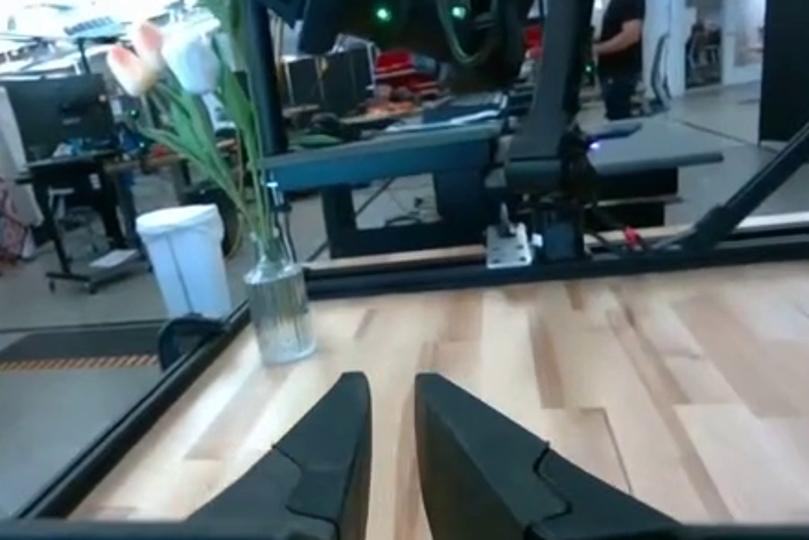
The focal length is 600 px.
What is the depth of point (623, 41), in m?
4.321
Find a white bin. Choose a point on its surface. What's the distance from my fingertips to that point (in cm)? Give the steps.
Where the fingertips would meet: at (394, 397), depth ≈ 11.0 cm
White bin: at (179, 231), depth ≈ 311.5 cm
Ahead = object depth − fingertip depth = 311.5 − 11.0 = 300.5 cm
Right of the fingertips ≈ -84.1 cm
Down from the fingertips ≈ -34.1 cm
Straight-line distance = √(ahead² + right² + down²) = √(300.5² + (-84.1)² + (-34.1)²) = 313.9 cm
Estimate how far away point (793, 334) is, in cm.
47.2
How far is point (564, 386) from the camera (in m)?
0.458
